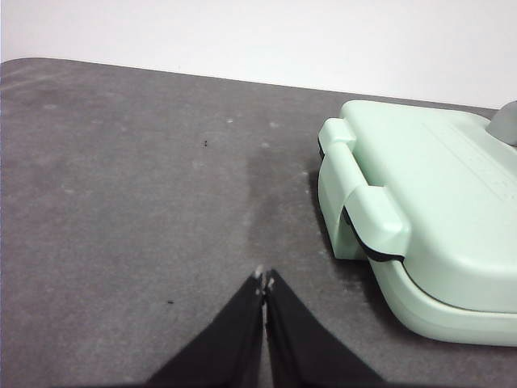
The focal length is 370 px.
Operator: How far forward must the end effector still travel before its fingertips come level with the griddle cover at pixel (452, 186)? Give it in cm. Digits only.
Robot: 13.6
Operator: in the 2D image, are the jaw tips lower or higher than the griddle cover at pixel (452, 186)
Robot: Lower
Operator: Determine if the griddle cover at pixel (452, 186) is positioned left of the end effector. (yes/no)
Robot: No
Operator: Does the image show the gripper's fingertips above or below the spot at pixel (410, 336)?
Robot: Above
